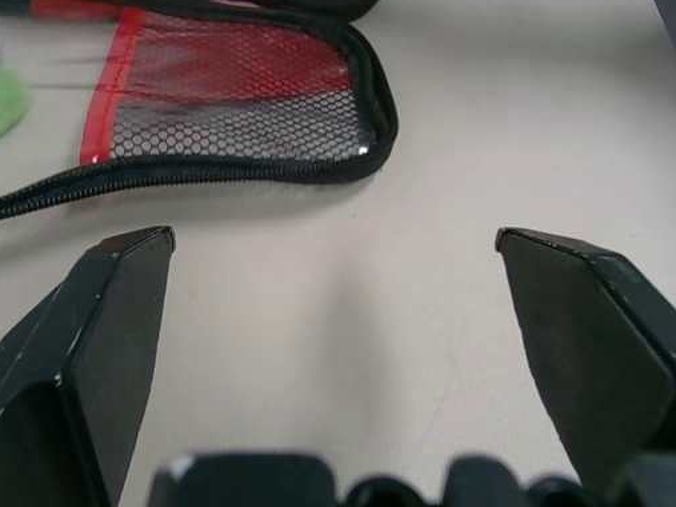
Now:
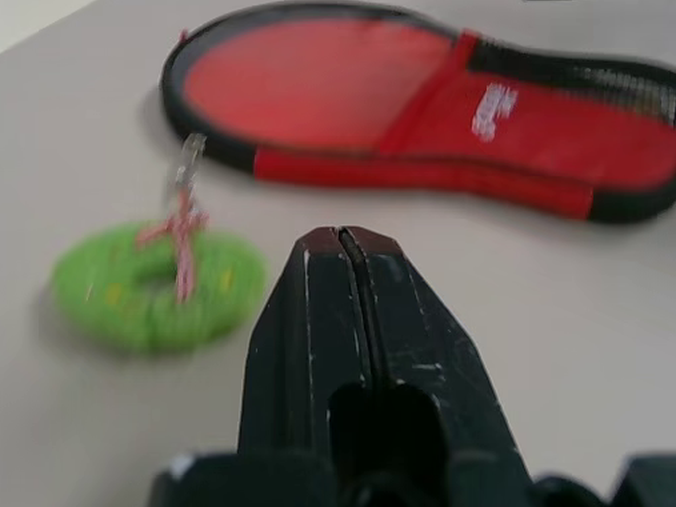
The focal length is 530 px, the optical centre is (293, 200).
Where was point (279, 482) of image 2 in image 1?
on the gripper
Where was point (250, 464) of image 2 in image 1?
on the gripper
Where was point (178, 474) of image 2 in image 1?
on the gripper
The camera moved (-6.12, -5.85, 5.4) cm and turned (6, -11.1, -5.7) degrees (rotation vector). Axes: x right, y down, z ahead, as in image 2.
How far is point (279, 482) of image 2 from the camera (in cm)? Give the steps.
Same point in image 1: it moves with the camera, so can't triangulate
Estimated depth ≈ 4.8 cm
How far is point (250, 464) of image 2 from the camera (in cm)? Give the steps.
Same point in image 1: it moves with the camera, so can't triangulate
Estimated depth ≈ 4.9 cm
